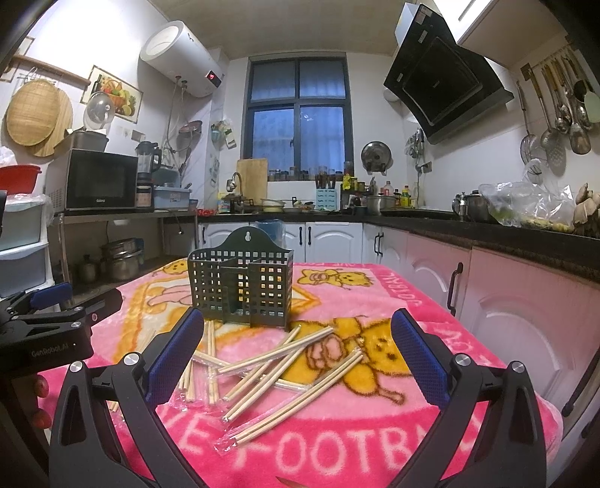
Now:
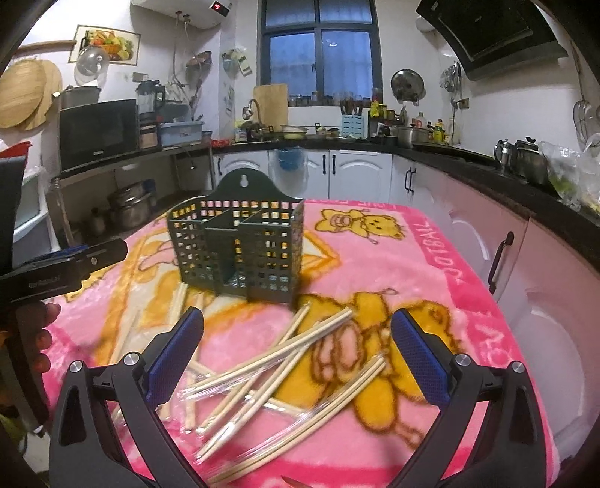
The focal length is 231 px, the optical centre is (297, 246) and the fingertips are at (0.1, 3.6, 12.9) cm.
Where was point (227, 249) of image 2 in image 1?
[235, 285]
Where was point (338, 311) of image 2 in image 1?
[322, 328]
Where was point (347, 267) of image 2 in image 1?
[326, 305]
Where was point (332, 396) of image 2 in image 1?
[325, 376]
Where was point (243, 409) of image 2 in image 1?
[257, 386]
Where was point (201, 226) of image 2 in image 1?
[217, 265]
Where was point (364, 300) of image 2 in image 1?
[341, 321]
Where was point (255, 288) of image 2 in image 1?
[257, 314]
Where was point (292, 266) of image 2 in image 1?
[286, 299]
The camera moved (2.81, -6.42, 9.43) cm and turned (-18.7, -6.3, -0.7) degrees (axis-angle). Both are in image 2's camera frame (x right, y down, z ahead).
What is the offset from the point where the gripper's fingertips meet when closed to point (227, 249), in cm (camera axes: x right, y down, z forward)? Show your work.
Same point in image 1: (235, 285)
Lens distortion: small
With the camera's turn undone = (235, 285) rotated by (18.7, 6.3, 0.7) degrees = (262, 208)
Parallax in y = 208 − 249 = -41 px
Pixels from centre = 208 − 246 = -38 px
Depth = (focal length × move down − pixels from centre × move ahead) ÷ parallax = (231 × (-6.42) − (-38) × 9.43) ÷ (-41) = (-1483.02 − (-358.34)) ÷ (-41) = -1124.68 ÷ (-41) = 27.4 cm
Right of the camera ≈ -8.7 cm
Down from the camera ≈ 0.4 cm
Offset = (right, down, depth) − fingertips = (-8.7, 0.4, 27.4) − (0.1, 3.6, 12.9) = (-8.8, -3.2, 14.5) cm
Between the fingers? no
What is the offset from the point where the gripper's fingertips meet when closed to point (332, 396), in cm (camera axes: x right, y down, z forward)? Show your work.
Same point in image 1: (325, 376)
Lens distortion: too large to triangulate
Depth ≈ 16.5 cm
Right of the camera ≈ 3.0 cm
Down from the camera ≈ 12.8 cm
Offset = (right, down, depth) − fingertips = (3.0, 12.8, 16.5) − (0.1, 3.6, 12.9) = (2.9, 9.2, 3.6) cm
Between the fingers? no
